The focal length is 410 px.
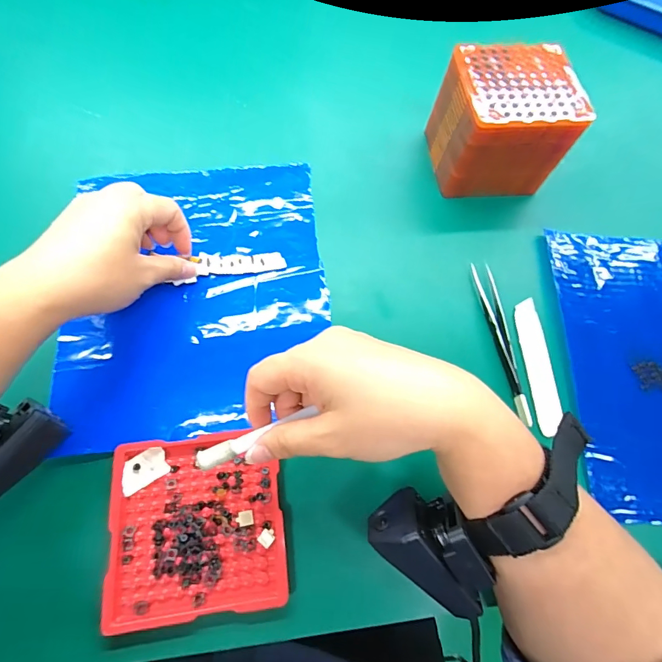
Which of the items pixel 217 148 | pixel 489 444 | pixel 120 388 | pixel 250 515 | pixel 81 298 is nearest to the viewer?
pixel 489 444

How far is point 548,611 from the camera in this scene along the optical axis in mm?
195

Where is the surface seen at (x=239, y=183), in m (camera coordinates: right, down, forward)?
(-0.079, -0.126, 0.352)

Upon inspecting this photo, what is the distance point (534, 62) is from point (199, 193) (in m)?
0.28

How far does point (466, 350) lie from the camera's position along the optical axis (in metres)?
0.30

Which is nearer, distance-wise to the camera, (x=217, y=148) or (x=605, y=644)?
(x=605, y=644)

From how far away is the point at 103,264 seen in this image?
23.3 cm

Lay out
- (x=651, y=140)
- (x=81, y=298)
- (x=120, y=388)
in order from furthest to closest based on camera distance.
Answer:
(x=651, y=140)
(x=120, y=388)
(x=81, y=298)

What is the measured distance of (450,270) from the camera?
0.33 m

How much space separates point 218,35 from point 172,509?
0.55 m

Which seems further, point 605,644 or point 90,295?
point 90,295

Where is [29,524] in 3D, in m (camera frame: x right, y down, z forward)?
(-0.180, 0.116, 0.245)

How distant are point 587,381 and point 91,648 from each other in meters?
0.35

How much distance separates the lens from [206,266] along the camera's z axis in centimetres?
31.7

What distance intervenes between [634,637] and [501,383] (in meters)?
0.15

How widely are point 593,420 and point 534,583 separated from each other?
0.448ft

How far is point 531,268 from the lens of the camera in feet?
1.10

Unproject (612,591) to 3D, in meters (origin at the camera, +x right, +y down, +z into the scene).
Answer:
(0.129, 0.119, 0.188)

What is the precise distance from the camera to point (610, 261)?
0.35m

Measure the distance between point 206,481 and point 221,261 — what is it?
0.528 ft

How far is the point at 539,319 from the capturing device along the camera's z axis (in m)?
0.32

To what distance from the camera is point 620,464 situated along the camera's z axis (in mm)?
278
